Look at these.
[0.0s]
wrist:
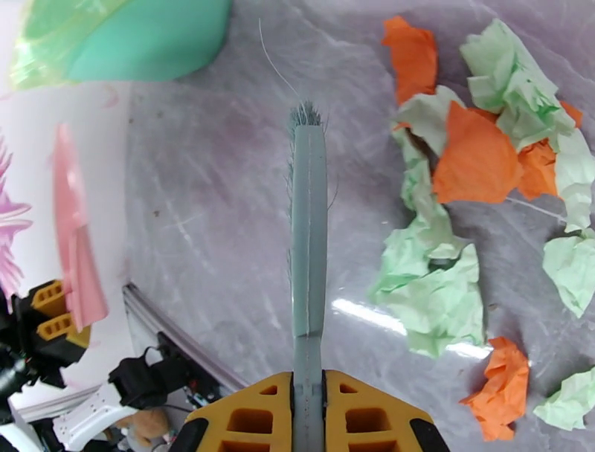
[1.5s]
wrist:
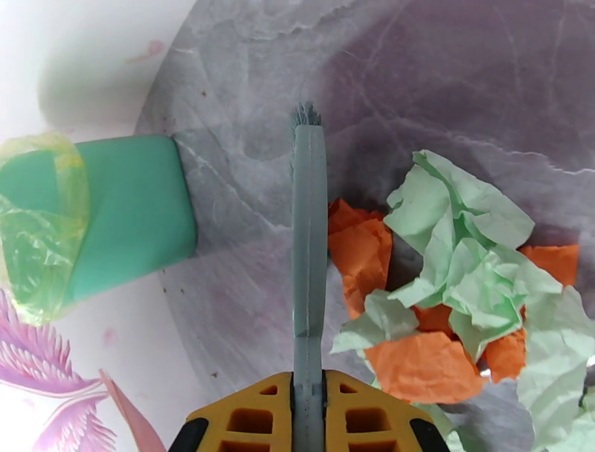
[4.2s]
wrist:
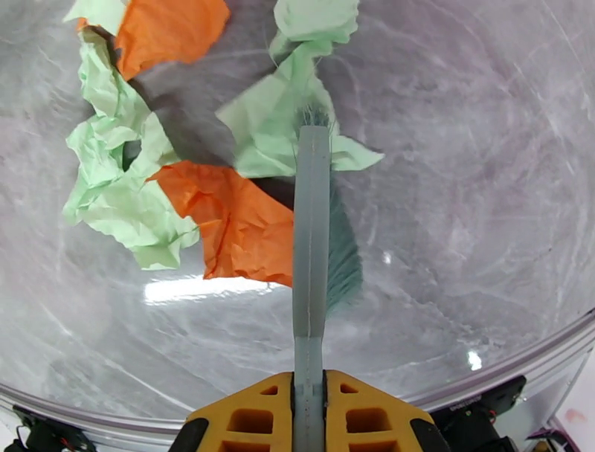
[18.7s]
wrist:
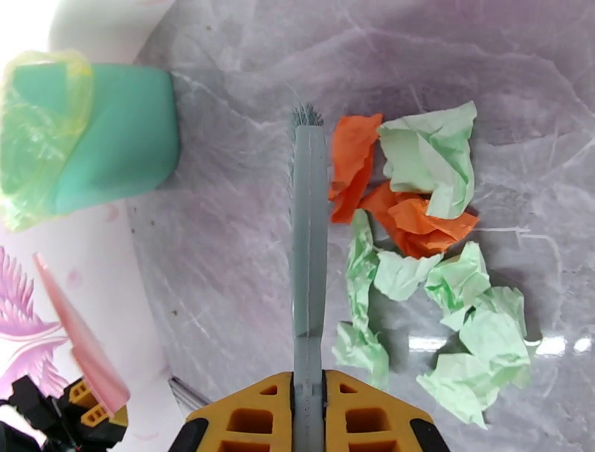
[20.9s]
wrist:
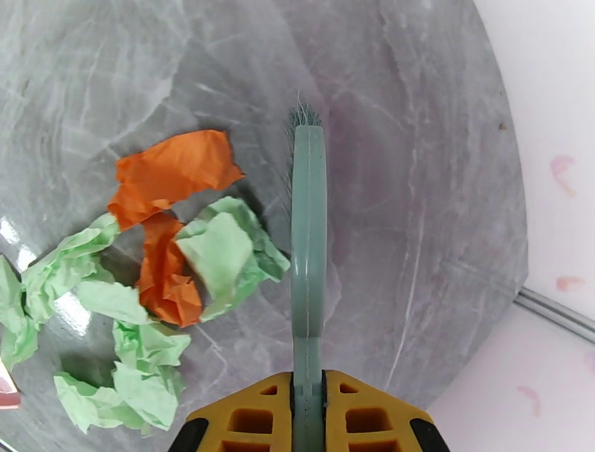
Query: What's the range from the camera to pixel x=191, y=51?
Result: about 148 mm
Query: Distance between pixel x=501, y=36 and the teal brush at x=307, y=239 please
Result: about 354 mm
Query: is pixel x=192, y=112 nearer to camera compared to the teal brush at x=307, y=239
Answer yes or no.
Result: no
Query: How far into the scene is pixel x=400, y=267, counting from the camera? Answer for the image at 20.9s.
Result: about 274 mm
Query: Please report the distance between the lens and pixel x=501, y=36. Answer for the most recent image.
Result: about 247 mm
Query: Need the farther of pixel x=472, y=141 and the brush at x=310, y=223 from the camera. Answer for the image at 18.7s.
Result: pixel x=472, y=141
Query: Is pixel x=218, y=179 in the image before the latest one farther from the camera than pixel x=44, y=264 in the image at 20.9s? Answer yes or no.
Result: yes
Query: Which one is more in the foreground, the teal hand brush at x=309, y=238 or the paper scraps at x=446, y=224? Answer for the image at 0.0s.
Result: the teal hand brush
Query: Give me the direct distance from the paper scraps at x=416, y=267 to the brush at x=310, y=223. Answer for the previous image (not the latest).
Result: about 124 mm
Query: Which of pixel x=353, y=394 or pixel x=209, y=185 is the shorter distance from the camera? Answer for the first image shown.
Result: pixel x=353, y=394
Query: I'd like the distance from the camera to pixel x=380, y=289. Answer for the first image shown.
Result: about 247 mm
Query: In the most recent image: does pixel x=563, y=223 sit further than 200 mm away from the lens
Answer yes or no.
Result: yes
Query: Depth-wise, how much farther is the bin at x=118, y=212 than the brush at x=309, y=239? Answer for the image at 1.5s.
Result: about 228 mm
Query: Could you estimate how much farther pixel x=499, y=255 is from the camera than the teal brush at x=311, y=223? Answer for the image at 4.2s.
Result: about 138 mm
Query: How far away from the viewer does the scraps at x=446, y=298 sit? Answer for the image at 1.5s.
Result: about 120 mm
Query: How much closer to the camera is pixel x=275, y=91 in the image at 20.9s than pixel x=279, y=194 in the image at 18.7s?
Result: 104 mm
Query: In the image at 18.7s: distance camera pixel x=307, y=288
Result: about 82 mm
